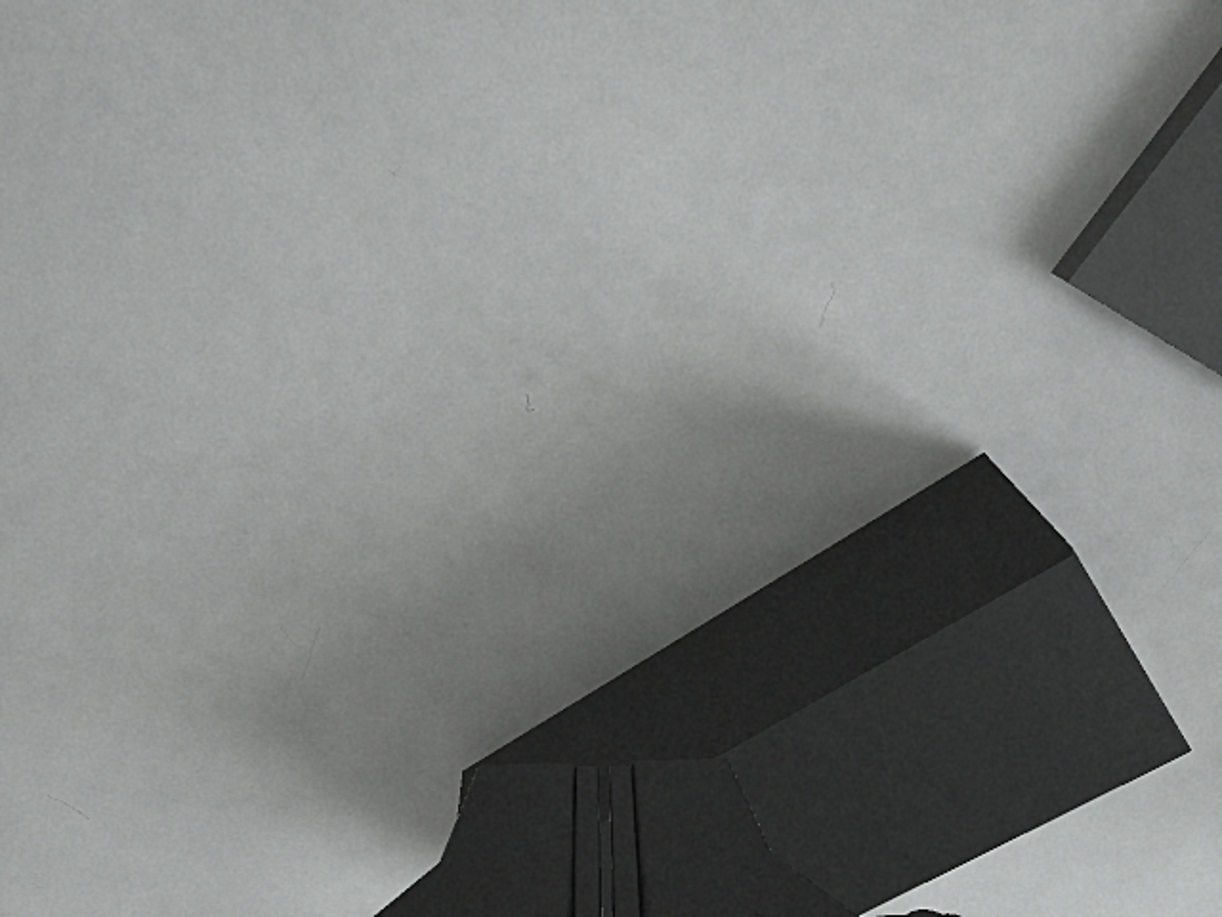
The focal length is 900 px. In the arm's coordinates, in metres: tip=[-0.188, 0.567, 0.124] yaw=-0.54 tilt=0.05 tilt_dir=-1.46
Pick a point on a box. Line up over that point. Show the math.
Box: at (892, 696)
Going straight down, the gripper lands at: (581, 439)
Error right in the image ≈ 0.050 m
Error up in the image ≈ -0.033 m
Image right, in the arm's axes = (cos(yaw), sin(yaw)) = (cos(-0.54), sin(-0.54)) = (0.858, -0.514)
Image up, in the arm's axes = (-sin(yaw), cos(yaw)) = (0.514, 0.858)
Move = error right * image right + error up * image up = 0.050 * (0.858, -0.514) + (-0.033) * (0.514, 0.858) = (0.026, -0.054) m
Goal = tip + move = (-0.188, 0.567) + (0.026, -0.054) = (-0.162, 0.513) m
Distance to move = sqrt(0.026^2 + (-0.054)^2) = 0.060 m
Already lined up (within 0.02 m)? 0.060 >= 0.02, so no
